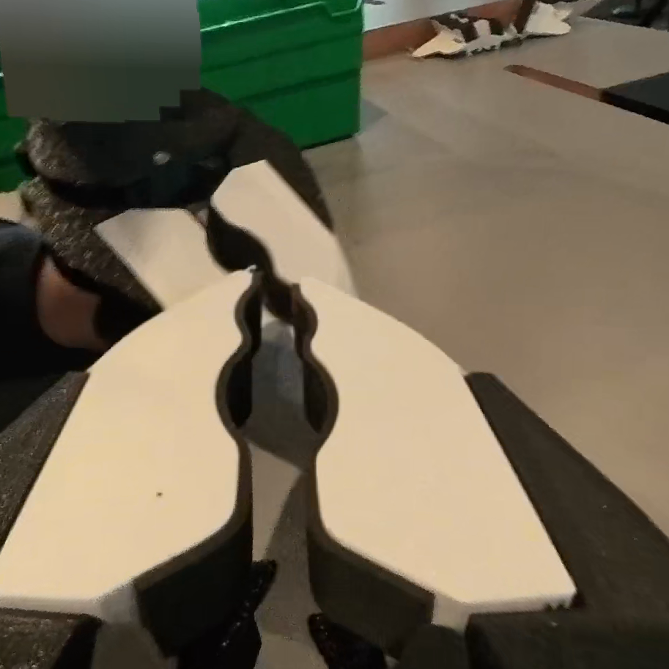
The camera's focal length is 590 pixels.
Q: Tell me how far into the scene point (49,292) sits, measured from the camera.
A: I'd say 244 mm.
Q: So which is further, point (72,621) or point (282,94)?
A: The more distant is point (282,94).
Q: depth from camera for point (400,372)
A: It's about 96 mm away.
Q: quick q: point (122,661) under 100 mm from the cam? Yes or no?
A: yes
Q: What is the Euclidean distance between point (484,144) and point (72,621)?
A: About 440 mm apart.
